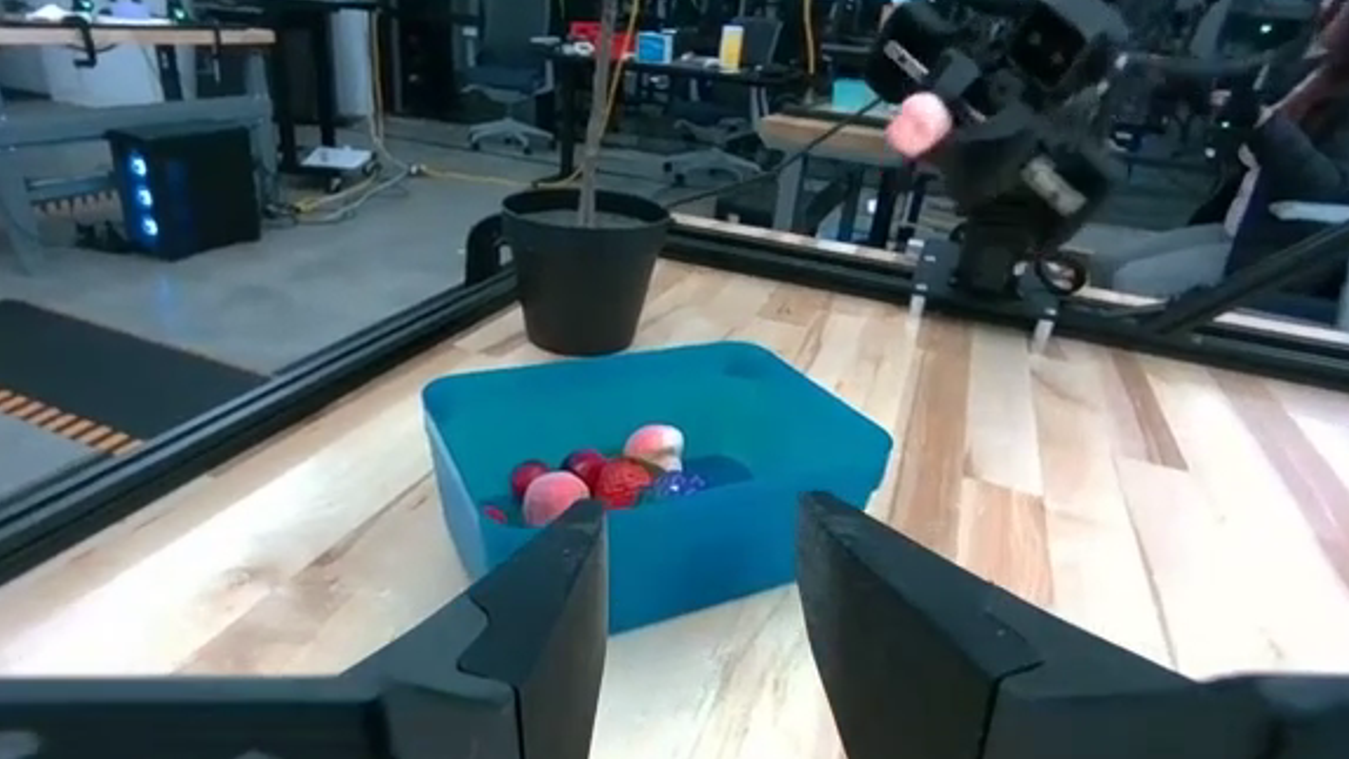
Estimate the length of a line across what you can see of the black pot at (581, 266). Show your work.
Actual span: about 9.5 cm
Edges: (518, 272), (652, 272)
Span in pixels = 652 - 518 = 134 px
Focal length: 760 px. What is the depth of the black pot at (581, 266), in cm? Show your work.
Depth = focal length * actual span / span in pixels = 760 * 9.5 / 134 = 53.9 cm
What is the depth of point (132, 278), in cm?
296.0
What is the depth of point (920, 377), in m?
0.578
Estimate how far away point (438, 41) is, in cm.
517.3
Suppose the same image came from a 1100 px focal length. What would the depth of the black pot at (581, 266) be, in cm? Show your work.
Depth = focal length * actual span / span in pixels = 1100 * 9.5 / 134 = 78.0 cm
